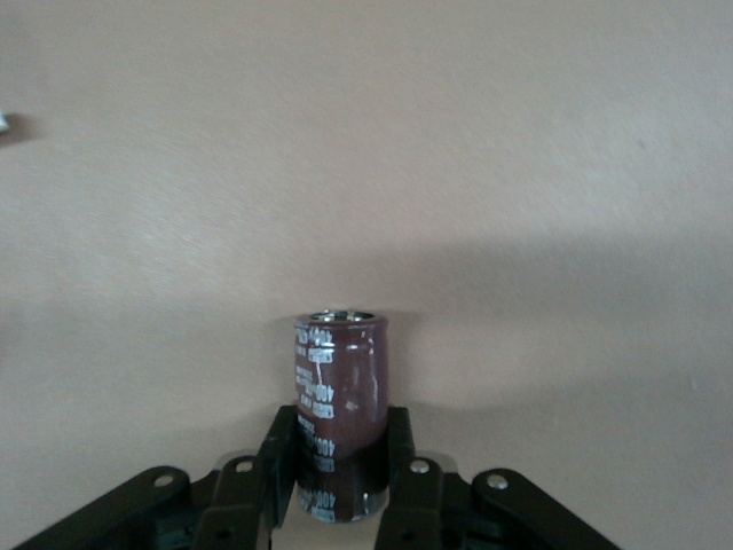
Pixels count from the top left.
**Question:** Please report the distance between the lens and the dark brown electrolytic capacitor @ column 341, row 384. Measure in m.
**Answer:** 0.133 meters

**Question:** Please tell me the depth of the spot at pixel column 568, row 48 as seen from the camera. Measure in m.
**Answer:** 0.156 meters

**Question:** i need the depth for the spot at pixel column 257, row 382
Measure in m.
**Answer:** 0.164 meters

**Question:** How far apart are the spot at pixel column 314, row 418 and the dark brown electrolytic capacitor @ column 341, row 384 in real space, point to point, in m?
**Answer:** 0.014 meters

